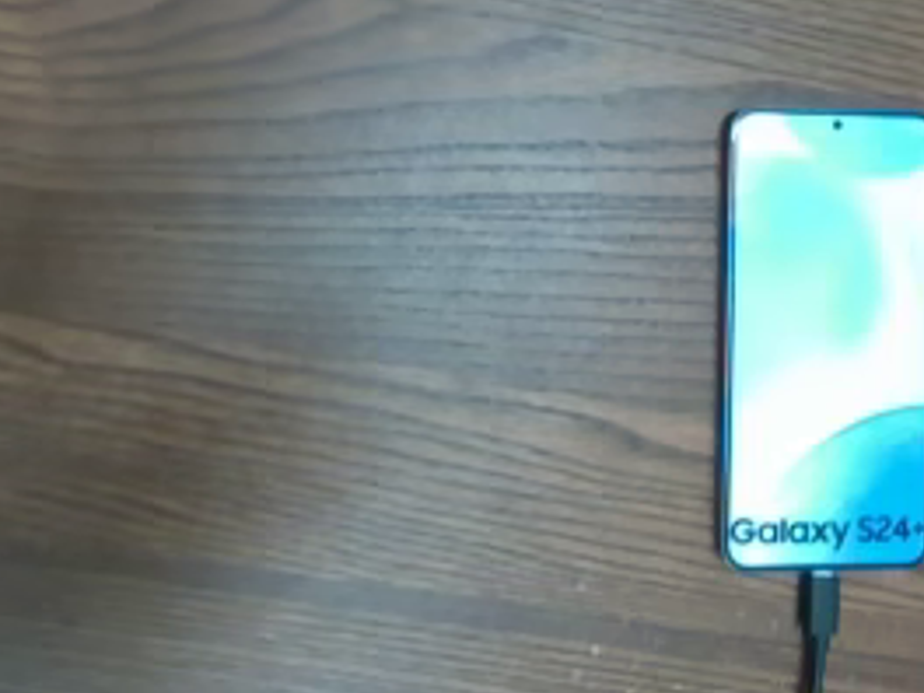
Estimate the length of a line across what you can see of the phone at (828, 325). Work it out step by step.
True size ≈ 15.6 cm
Edge pixels: (823, 567), (833, 112)
Apparent size = √((833 − 823)² + (567 − 112)²) = 455 px
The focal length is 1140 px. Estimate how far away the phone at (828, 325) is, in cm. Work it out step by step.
Depth = focal length × true size ÷ apparent size = 1140 × 15.6 ÷ 455 = 39.1 cm
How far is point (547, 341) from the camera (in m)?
0.386
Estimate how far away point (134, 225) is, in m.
0.369
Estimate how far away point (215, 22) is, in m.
0.370
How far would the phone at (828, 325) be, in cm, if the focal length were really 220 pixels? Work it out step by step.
Depth = focal length × true size ÷ apparent size = 220 × 15.6 ÷ 455 = 7.5 cm
